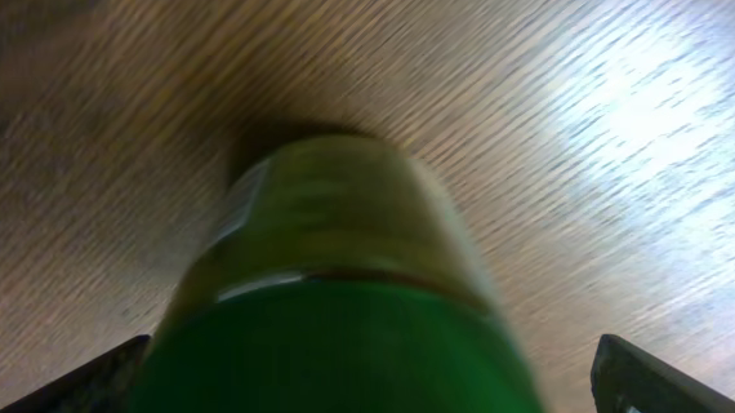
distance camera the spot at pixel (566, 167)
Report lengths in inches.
4.6 inches
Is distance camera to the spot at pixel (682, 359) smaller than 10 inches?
yes
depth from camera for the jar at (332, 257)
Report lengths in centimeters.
5.9 centimeters
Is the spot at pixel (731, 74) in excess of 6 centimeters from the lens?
yes
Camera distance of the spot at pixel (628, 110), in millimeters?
110 millimeters
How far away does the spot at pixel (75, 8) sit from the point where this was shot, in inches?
3.7 inches
